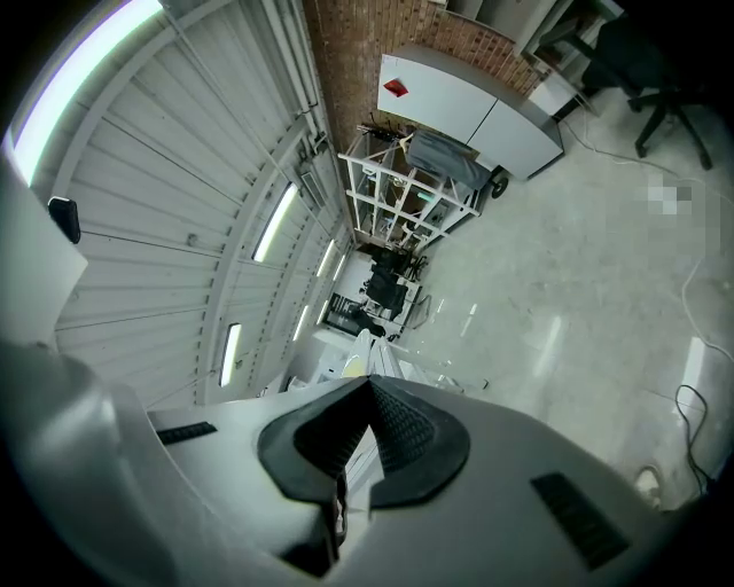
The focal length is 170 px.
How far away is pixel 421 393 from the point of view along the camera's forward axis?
0.08 meters

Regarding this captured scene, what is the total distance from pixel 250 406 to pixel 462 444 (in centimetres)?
8.7

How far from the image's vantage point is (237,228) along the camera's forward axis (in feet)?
6.07

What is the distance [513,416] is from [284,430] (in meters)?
0.09

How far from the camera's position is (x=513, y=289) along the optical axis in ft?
3.37

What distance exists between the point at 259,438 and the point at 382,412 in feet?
0.21

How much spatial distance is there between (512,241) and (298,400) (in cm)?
166.8

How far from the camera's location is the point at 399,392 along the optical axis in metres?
0.08

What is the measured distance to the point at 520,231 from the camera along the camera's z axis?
3.527 feet

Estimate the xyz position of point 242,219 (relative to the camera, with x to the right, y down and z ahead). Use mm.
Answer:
(-1665, -951, 1847)

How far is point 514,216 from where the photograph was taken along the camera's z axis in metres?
1.17

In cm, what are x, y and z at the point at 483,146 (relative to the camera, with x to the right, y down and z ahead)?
(96.4, -126.2, 106.3)

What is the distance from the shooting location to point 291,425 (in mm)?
53

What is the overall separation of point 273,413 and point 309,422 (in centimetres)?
1.7

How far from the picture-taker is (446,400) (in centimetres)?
7.1

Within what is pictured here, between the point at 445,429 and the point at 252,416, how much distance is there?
3.02 inches

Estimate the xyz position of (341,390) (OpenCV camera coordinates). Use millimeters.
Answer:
(-16, 51, 83)

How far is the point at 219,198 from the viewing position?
1.50 metres
